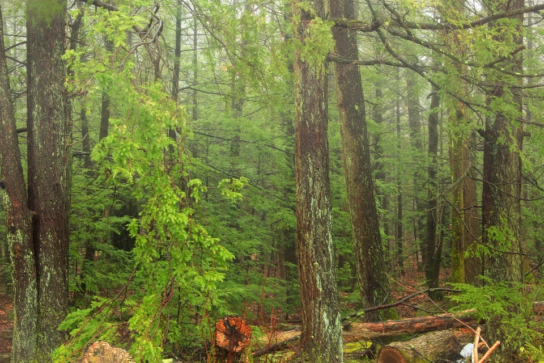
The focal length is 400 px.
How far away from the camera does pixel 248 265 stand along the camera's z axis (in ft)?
41.1

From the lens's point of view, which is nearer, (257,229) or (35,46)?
(35,46)

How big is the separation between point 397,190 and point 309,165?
6.71 metres

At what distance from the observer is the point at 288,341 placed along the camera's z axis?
612 cm

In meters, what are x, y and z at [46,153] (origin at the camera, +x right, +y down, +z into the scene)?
(-3.09, -0.38, 5.50)

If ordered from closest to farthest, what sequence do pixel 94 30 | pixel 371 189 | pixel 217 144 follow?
pixel 94 30 < pixel 371 189 < pixel 217 144

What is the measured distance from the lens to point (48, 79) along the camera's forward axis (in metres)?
5.52

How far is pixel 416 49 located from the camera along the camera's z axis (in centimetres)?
1043

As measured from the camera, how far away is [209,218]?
25.5ft

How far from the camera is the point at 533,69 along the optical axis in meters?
5.71

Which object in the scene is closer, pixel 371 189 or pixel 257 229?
pixel 371 189

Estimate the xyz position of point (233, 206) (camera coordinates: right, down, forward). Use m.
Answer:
(-1.04, 0.68, 10.87)

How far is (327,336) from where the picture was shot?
536cm

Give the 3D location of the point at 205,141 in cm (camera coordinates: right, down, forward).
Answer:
(-194, -117, 1167)

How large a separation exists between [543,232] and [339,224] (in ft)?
29.6

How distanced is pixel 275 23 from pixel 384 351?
5.44 metres

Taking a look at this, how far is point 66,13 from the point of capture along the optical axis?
597 centimetres

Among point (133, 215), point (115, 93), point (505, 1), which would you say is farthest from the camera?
point (133, 215)

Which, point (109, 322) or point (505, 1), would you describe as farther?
point (505, 1)

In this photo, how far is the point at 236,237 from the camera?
941 centimetres

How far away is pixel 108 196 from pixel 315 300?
6.55 meters

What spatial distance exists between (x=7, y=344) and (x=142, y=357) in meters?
5.64

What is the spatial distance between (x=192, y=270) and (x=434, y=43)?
4.26 m
